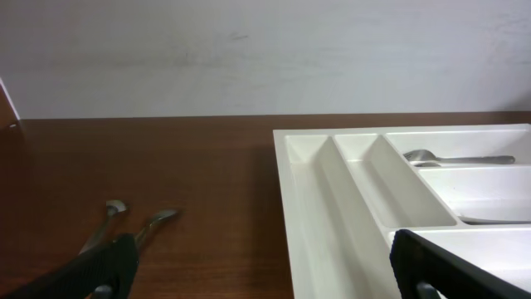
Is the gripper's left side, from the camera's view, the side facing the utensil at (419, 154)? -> no
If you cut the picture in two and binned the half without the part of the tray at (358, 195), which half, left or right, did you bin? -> left
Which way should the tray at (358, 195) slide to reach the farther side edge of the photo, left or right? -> left
